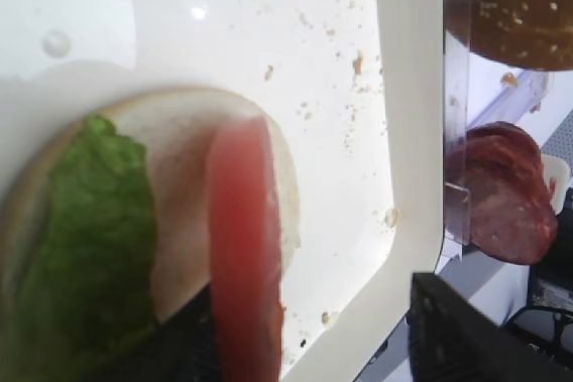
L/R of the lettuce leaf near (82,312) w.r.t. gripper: left
